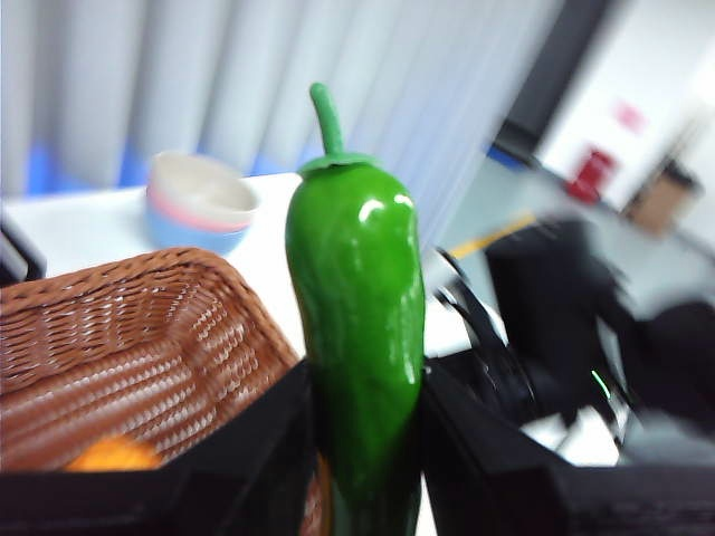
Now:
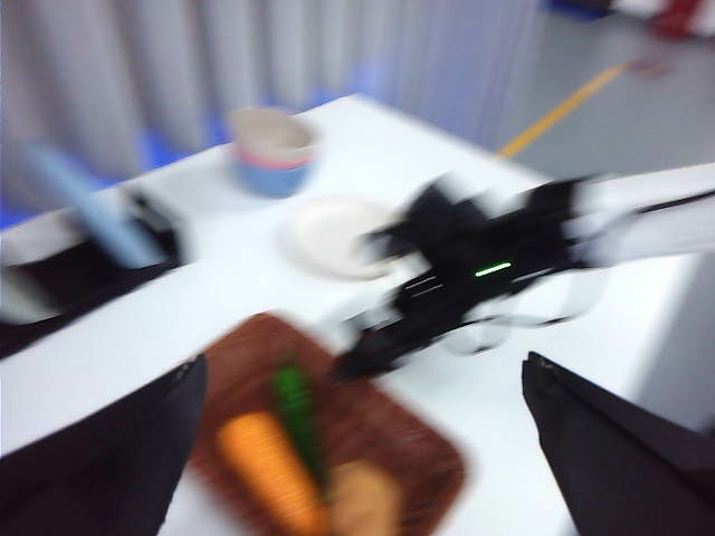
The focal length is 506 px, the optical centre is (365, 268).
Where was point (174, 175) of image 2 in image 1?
[63, 212]
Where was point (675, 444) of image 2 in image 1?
on the gripper
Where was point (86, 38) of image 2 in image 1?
out of view
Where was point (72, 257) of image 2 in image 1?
out of view
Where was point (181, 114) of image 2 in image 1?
[94, 142]
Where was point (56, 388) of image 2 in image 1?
out of view
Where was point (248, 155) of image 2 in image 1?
[170, 206]
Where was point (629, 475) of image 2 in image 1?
on the gripper
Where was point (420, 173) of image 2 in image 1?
hidden
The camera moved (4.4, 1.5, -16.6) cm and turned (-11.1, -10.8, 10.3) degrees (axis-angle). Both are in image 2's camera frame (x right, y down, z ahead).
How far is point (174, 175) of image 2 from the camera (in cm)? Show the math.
Same point in image 1: (63, 212)
Lens distortion: small
With the camera's turn undone = (63, 212) rotated by (11.1, 10.8, -10.3) degrees = (161, 164)
Shift in x = 161 − 174 = -13 px
Pixels from centre = 161 − 365 = -204 px
Depth = (focal length × move right − pixels from centre × move ahead) ÷ shift = (506 × 4.4 − (-204) × (-16.6)) ÷ (-13) = (2226.4 − 3386.4) ÷ (-13) = -1160 ÷ (-13) = 89.2 cm
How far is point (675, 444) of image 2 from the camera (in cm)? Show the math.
Same point in image 1: it moves with the camera, so can't triangulate
Depth ≈ 8.5 cm
